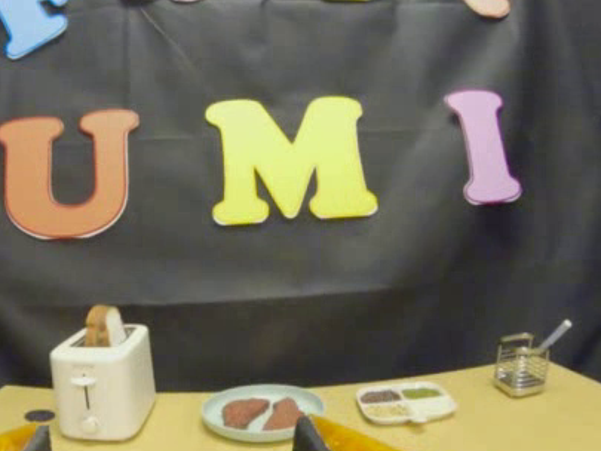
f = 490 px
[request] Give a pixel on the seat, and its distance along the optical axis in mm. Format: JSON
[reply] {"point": null, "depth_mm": null}
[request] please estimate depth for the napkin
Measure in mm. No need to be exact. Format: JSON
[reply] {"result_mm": null}
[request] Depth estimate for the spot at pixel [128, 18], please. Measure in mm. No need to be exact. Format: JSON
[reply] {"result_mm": 931}
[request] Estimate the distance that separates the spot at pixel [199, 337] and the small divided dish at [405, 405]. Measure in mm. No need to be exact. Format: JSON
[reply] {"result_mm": 412}
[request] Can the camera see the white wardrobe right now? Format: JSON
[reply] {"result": false}
